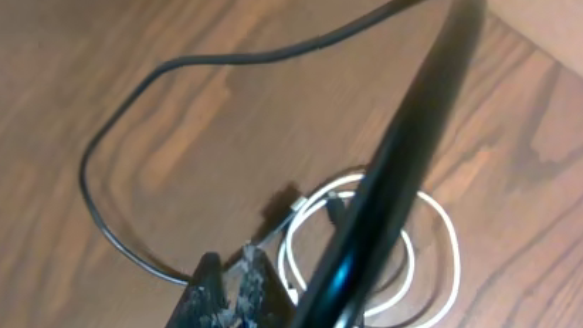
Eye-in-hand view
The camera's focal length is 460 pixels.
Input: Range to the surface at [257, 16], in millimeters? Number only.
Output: 353
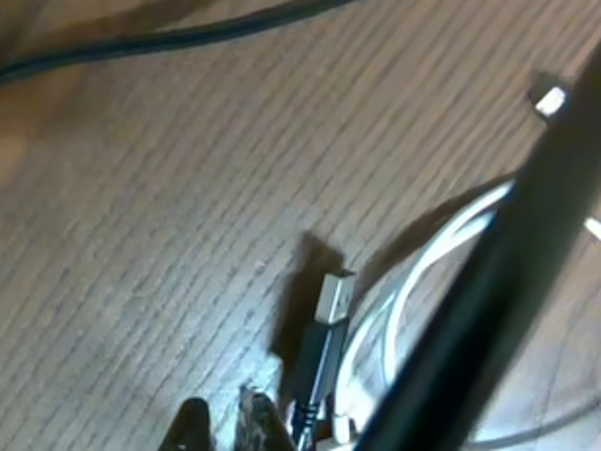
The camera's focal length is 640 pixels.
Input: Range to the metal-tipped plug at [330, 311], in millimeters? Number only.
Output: 166
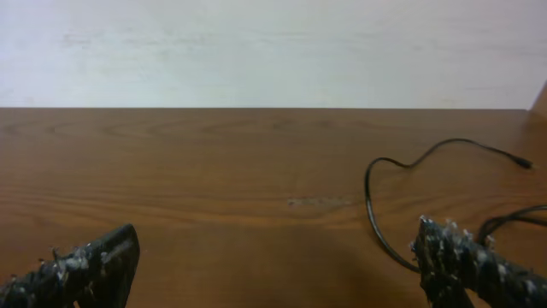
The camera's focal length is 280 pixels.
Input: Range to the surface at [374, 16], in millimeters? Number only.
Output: 522
